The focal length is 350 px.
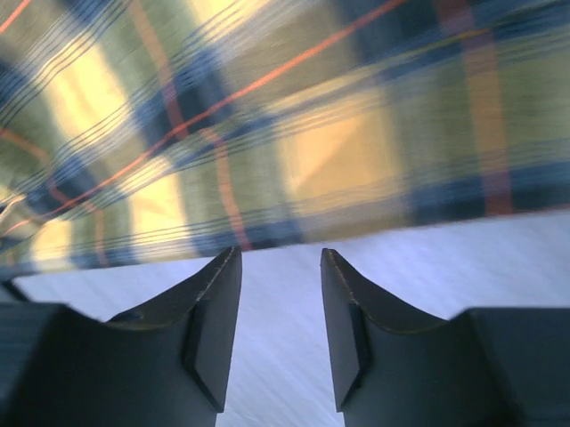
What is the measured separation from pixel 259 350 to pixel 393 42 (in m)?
0.233

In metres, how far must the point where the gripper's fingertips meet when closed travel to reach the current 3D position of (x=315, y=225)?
0.045

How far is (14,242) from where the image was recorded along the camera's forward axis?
1.025 feet

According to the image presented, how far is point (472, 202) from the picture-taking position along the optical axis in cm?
16.3

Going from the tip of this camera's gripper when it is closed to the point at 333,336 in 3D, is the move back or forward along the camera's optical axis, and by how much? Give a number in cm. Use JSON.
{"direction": "back", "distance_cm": 3.9}

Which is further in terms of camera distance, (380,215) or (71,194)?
(71,194)

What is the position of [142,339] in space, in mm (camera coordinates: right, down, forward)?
(-20, 17, 47)

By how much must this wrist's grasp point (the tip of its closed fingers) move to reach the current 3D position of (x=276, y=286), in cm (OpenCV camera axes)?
(-0.4, 3.4, 9.8)

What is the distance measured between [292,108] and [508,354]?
0.153m

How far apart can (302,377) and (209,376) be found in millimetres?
206

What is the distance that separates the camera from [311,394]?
27.5 cm

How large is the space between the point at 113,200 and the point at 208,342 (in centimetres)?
18.4

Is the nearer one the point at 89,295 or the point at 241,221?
the point at 241,221

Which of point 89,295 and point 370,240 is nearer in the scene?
point 370,240

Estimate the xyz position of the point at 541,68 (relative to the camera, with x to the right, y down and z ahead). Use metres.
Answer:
(0.105, -0.059, 0.141)

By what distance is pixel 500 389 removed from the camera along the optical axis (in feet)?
0.101

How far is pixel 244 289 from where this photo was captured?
25.9 centimetres

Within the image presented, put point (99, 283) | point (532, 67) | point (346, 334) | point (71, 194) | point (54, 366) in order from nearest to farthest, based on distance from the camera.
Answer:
point (54, 366), point (346, 334), point (532, 67), point (71, 194), point (99, 283)

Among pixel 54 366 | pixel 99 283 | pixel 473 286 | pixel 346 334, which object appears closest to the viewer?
pixel 54 366

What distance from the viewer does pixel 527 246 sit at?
18.1 centimetres

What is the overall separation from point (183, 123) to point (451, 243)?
0.163 m

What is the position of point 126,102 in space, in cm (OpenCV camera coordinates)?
(-9.2, -6.4, 20.0)

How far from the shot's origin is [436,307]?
211mm

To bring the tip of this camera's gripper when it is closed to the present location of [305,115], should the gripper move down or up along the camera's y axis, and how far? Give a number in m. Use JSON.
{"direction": "up", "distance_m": 0.065}

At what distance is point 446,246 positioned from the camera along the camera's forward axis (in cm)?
19.6

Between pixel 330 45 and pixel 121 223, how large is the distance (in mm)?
179

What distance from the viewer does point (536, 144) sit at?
149mm
